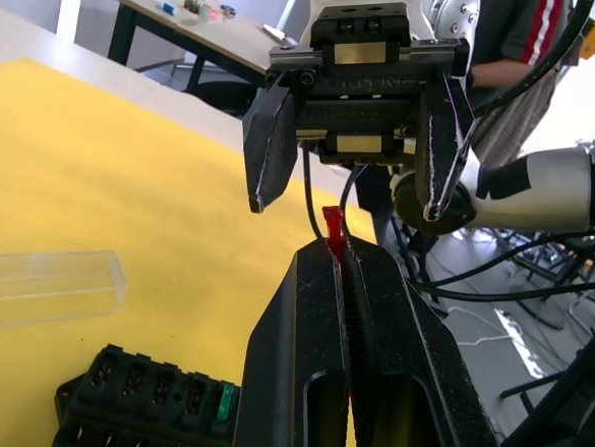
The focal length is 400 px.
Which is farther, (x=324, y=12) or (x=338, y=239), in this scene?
(x=324, y=12)

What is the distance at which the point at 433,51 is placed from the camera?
0.495 feet

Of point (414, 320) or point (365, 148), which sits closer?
point (414, 320)

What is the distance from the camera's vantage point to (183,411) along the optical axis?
0.193 meters

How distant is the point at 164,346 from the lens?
9.76 inches

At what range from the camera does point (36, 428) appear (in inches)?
7.28

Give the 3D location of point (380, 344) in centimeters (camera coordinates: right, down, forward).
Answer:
(1.3, 1.9, 6.2)

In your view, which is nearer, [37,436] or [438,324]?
[438,324]

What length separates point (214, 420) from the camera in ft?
0.640

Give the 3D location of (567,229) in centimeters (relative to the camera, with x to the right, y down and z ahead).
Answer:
(22.4, 0.5, 33.0)

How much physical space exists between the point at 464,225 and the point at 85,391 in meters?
0.301

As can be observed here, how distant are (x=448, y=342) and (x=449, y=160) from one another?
7.0cm

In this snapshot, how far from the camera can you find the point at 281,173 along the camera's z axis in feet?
0.489

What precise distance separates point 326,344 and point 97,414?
168 millimetres

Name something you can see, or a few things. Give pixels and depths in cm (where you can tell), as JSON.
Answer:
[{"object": "fuse box", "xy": [142, 403], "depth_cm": 18.9}, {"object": "clear cover", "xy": [41, 288]}]

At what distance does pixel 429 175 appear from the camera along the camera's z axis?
0.385 ft

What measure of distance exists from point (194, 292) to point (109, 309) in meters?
0.062

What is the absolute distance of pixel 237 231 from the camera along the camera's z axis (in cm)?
38.7
